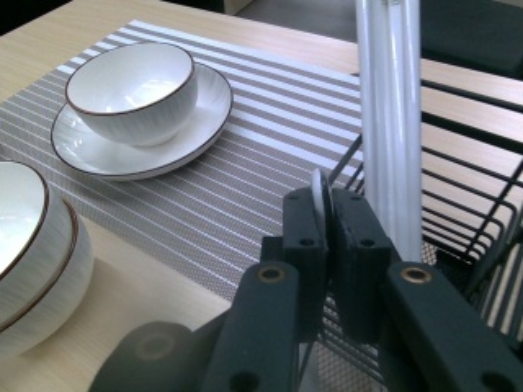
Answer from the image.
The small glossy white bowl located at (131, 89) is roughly 4.5 in across.
